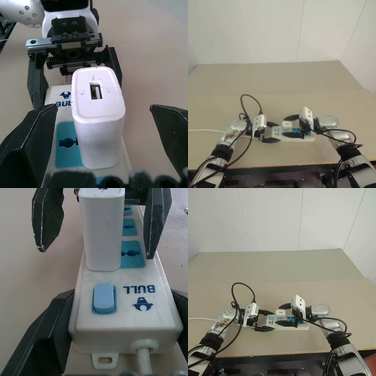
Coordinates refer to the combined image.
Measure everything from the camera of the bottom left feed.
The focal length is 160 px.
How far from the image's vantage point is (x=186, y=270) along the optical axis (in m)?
0.143

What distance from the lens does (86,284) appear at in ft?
0.323

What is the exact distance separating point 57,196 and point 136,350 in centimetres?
11.9

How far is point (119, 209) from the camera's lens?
0.077 metres

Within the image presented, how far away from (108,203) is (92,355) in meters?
0.091

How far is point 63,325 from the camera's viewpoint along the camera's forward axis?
0.073 m

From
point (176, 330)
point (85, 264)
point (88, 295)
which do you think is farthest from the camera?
point (85, 264)

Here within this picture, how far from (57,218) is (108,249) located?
56mm

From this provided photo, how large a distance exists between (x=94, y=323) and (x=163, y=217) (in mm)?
69

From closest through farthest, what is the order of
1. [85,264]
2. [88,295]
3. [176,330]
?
[176,330], [88,295], [85,264]

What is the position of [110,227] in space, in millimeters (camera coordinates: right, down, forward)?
(9, -29, 83)

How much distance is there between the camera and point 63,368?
7.2 cm

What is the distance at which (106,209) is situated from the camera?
7.7 cm

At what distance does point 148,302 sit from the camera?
83 mm

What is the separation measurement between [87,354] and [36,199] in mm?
105

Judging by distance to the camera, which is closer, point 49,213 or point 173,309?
point 173,309

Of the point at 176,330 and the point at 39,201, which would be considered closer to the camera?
the point at 176,330

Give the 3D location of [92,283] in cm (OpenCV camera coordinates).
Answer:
(-0.1, 0.1, 9.9)

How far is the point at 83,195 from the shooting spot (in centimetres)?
7.7

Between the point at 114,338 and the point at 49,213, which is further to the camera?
the point at 49,213

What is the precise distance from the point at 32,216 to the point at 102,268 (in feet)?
0.179

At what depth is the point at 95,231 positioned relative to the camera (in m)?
0.087

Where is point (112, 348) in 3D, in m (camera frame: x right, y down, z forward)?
(0.011, 0.039, 0.089)
